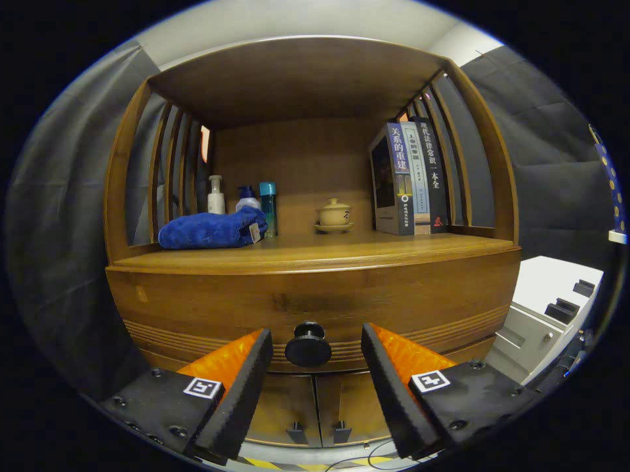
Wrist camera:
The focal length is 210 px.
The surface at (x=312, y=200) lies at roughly 59.8 centimetres from the camera.
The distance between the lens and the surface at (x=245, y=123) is 54.9 centimetres.
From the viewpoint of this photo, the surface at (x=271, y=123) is 56.4 centimetres away.
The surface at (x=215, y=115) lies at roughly 45.9 centimetres from the camera.
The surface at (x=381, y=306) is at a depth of 20.3 centimetres.
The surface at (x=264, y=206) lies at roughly 54.9 centimetres from the camera.
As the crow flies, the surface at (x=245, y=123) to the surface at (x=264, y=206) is 31.6 centimetres.
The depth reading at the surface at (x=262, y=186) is 53.9 centimetres.
